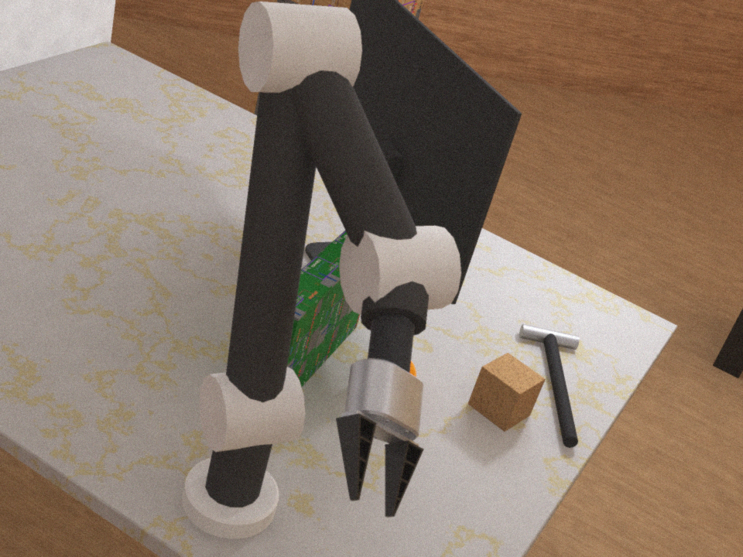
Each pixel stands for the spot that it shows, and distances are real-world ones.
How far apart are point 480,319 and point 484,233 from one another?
0.340m

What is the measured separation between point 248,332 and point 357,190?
242 mm

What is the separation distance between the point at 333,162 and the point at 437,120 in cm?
62.7

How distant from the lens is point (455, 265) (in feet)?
4.067

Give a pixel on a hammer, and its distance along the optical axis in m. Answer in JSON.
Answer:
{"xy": [556, 374], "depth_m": 1.911}

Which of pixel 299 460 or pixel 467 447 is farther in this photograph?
pixel 467 447

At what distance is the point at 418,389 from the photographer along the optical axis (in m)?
1.185

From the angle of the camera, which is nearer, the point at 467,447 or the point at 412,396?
the point at 412,396

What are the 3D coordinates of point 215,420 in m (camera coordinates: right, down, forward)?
(-0.199, 0.181, 1.367)

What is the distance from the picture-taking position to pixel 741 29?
5311 mm

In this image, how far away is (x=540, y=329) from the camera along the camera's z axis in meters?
2.016

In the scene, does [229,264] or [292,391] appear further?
[229,264]

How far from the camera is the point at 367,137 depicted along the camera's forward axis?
1.208m

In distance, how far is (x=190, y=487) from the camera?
57.41 inches

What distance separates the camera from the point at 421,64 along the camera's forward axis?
1830 millimetres

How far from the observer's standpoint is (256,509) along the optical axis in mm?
1454

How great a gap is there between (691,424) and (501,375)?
165.1 cm

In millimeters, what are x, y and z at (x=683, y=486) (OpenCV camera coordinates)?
(858, 575, 2955)
